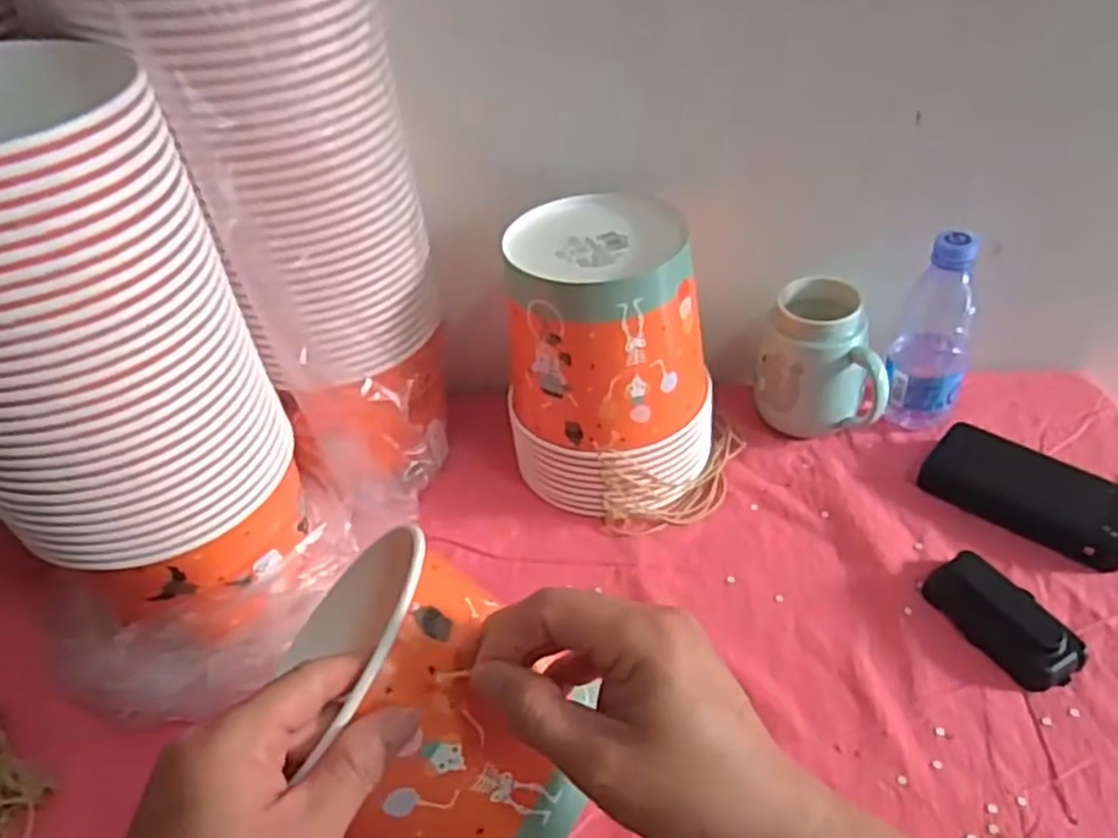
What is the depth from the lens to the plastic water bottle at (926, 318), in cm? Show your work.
Edges: (946, 230), (916, 430)
Actual size across the line of sight ≈ 16.2 cm
Apparent size = sqrt((946 - 916)^2 + (430 - 230)^2) = 202 px
Focal length ≈ 810 px
Depth = focal length * actual size / apparent size = 810 * 16.2 / 202 = 65.0 cm
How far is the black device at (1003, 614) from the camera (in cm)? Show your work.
Edges: (940, 565), (1070, 681)
Actual size across the line of sight ≈ 12.0 cm
Apparent size = sqrt((1070 - 940)^2 + (681 - 565)^2) = 174 px
Depth = focal length * actual size / apparent size = 810 * 12.0 / 174 = 55.9 cm
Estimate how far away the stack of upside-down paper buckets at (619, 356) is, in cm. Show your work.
Edges: (601, 193), (613, 519)
Actual size across the line of sight ≈ 24.9 cm
Apparent size = sqrt((613 - 601)^2 + (519 - 193)^2) = 326 px
Depth = focal length * actual size / apparent size = 810 * 24.9 / 326 = 61.9 cm
